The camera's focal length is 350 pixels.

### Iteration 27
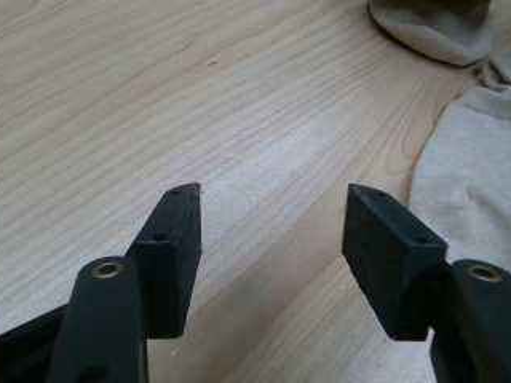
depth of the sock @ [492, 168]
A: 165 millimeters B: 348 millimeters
A
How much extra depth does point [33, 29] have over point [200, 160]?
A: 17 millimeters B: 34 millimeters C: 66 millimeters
B
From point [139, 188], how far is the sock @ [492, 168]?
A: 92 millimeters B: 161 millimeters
B

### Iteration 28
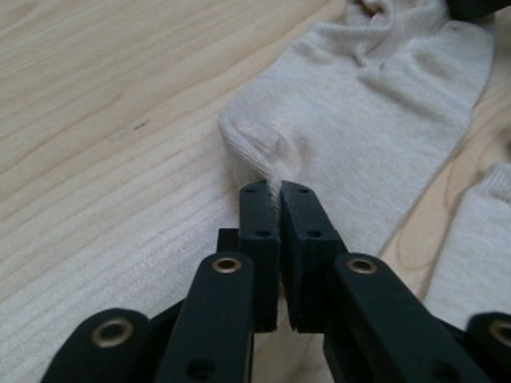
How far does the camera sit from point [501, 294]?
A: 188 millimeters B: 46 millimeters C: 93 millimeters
C
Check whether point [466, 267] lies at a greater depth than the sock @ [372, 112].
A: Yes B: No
B
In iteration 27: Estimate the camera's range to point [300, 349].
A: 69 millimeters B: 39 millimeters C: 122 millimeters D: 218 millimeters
C
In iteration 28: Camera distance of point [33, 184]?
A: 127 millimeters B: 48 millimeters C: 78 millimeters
A
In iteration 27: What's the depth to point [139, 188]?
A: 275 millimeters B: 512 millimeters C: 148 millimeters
C
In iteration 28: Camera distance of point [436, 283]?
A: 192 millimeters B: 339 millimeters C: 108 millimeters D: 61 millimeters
C
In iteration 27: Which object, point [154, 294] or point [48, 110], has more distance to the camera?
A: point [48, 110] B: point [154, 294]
A
